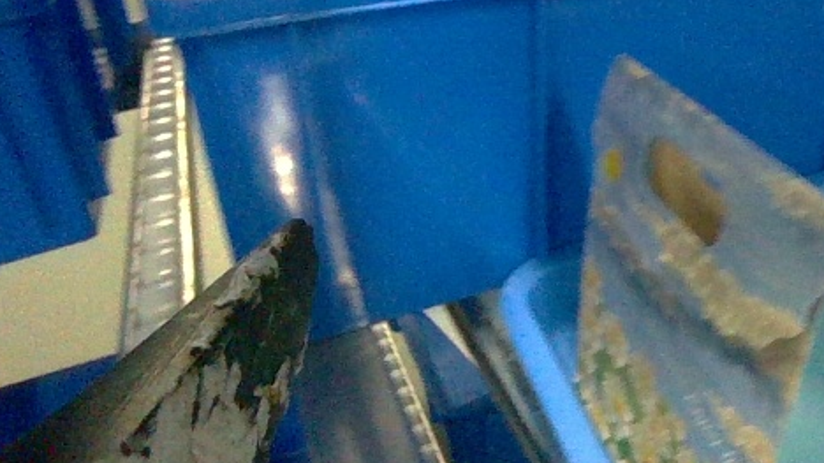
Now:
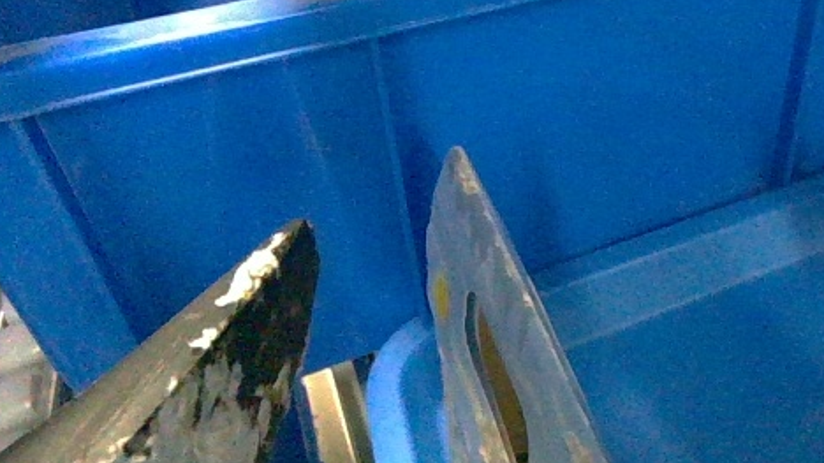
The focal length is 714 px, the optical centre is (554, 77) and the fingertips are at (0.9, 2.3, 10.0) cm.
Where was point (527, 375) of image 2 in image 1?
[721, 160]
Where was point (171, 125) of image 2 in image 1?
[392, 42]
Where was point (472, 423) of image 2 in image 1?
[651, 240]
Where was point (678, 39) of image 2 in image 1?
[757, 21]
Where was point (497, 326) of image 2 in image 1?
[684, 142]
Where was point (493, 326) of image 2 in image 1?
[681, 144]
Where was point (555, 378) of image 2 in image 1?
[748, 154]
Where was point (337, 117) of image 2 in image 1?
[504, 54]
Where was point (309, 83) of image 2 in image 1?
[490, 21]
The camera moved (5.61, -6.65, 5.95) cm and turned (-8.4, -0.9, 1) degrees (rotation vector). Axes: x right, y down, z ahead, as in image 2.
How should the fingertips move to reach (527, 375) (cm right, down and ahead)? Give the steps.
Match in image 1: (721, 160)
Lens distortion: small
With the camera's turn undone = (721, 160) rotated by (8.4, 0.9, -1) degrees = (732, 52)
Shift in y = 52 - 375 = -323 px
Pixels from centre = 52 - 77 = -25 px
Depth = (focal length · move down - pixels from centre · move ahead) / shift = (714 · (-6.65) - (-25) · 5.95) / (-323) = (-4748.1 - (-148.75)) / (-323) = -4599.35 / (-323) = 14.2 cm
Right of the camera = (x - centre x) · depth / focal length = (527 - 554) · 14.2 / 714 = -0.5 cm
Down from the camera = (y - centre y) · depth / focal length = (375 - 77) · 14.2 / 714 = 5.9 cm
From the fingertips = (right, down, depth) - fingertips = (-0.5, 5.9, 14.2) - (0.9, 2.3, 10.0) = (-1.4, 3.6, 4.2) cm
Between the fingers? no
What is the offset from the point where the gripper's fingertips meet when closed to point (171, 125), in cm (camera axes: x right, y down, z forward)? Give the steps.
Match in image 1: (392, 42)
Lens distortion: small
With the camera's turn undone = (392, 42) rotated by (8.4, 0.9, -1) degrees = (399, -61)
Shift in x = 399 - 171 = 228 px
Pixels from centre = 399 - 554 = -155 px
Depth = (focal length · move right - pixels from centre · move ahead) / shift = (714 · 5.61 - (-155) · 5.95) / 228 = (4005.54 - (-922.25)) / 228 = 4927.79 / 228 = 21.6 cm
Right of the camera = (x - centre x) · depth / focal length = (171 - 554) · 21.6 / 714 = -11.6 cm
Down from the camera = (y - centre y) · depth / focal length = (125 - 77) · 21.6 / 714 = 1.5 cm
From the fingertips = (right, down, depth) - fingertips = (-11.6, 1.5, 21.6) - (0.9, 2.3, 10.0) = (-12.5, -0.8, 11.6) cm
Between the fingers? no
